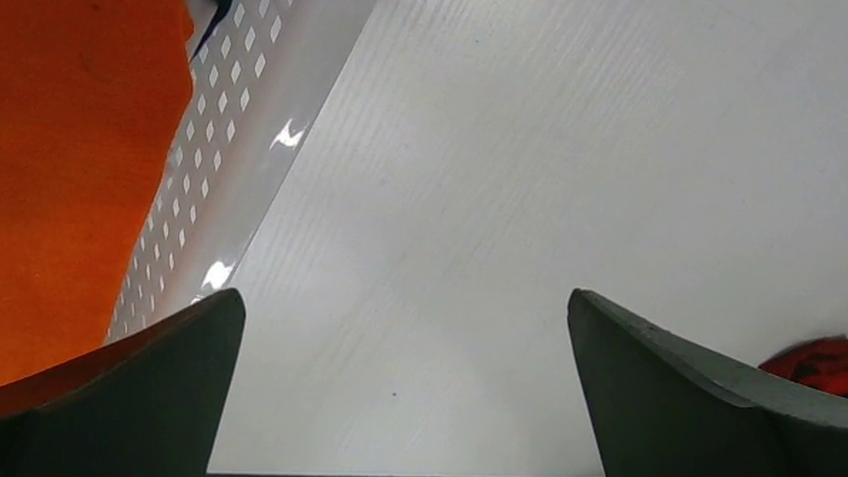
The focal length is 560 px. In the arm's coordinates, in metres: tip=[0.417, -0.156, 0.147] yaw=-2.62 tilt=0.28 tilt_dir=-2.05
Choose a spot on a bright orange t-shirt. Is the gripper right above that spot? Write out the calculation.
Bright orange t-shirt: pixel (50, 170)
Where the gripper would land: (337, 82)
Offset right in the picture: about -0.086 m
Offset up in the picture: about 0.027 m (as if seen from straight overhead; perspective puts the point's pixel below the landing spot)
Picture right, in the arm's axes = (cos(yaw), sin(yaw)) = (cos(-2.62), sin(-2.62)) = (-0.867, -0.498)
Picture up, in the arm's axes = (-sin(yaw), cos(yaw)) = (0.498, -0.867)
Move = offset right * picture right + offset up * picture up = -0.086 * (-0.867, -0.498) + 0.027 * (0.498, -0.867) = (0.088, 0.019) m
New position = tip + move = (0.417, -0.156) + (0.088, 0.019) = (0.505, -0.137) m
Length of the move = sqrt(0.088^2 + 0.019^2) = 0.090 m
Lined up (within 0.02 m)? 0.090 >= 0.02, so no
